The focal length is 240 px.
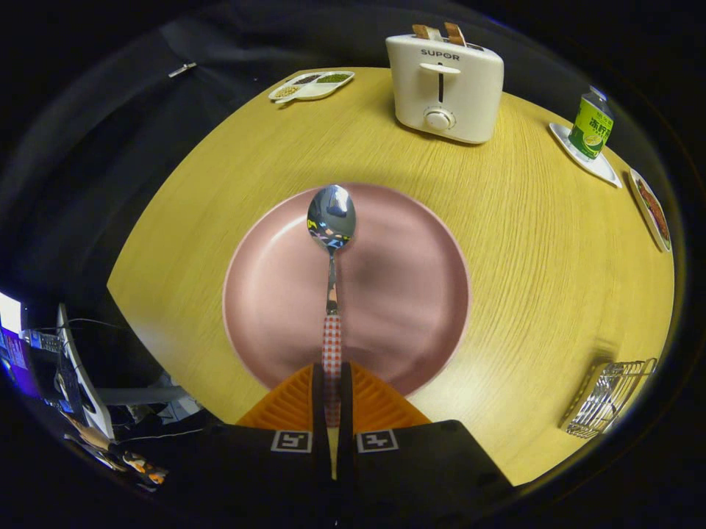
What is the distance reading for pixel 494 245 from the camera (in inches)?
7.73

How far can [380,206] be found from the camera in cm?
21.4

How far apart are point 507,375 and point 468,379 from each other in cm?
3.8

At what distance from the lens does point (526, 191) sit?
0.209 m

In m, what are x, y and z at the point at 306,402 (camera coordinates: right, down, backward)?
(-0.020, 0.072, -0.092)

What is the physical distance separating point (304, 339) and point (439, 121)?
0.291m

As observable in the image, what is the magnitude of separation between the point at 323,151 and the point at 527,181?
0.839 feet

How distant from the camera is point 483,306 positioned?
0.589 feet

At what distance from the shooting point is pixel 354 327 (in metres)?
0.187

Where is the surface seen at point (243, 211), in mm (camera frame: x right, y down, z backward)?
(-127, -72, -257)

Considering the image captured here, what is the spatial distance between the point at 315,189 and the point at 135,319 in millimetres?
323

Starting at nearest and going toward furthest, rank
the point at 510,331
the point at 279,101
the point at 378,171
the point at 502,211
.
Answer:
the point at 510,331 → the point at 502,211 → the point at 378,171 → the point at 279,101

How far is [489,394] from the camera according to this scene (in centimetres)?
15.0

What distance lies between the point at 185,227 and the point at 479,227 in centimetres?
35.4

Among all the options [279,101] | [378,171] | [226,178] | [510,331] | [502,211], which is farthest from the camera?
[279,101]

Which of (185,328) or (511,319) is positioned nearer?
(511,319)

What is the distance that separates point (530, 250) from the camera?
0.187m

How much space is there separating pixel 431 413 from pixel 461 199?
22.7 centimetres

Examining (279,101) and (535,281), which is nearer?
(535,281)

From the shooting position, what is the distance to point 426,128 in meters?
0.241

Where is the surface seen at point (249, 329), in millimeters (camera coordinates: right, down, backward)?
(-89, 65, -189)

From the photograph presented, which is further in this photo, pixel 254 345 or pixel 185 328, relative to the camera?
pixel 185 328

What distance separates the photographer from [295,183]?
0.851ft
